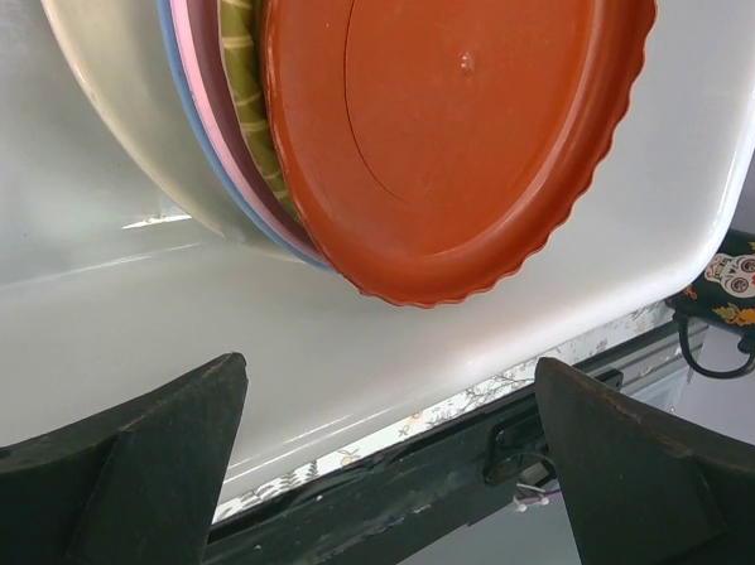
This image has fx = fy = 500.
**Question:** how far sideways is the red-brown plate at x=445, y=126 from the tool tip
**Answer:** right: 19 mm

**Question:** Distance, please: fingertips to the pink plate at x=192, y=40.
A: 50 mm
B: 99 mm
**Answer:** B

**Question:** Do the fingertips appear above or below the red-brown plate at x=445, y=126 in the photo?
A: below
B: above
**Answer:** A

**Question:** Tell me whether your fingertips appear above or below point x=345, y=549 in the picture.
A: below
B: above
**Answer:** B

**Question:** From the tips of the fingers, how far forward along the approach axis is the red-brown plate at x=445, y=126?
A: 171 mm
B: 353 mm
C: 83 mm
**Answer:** C

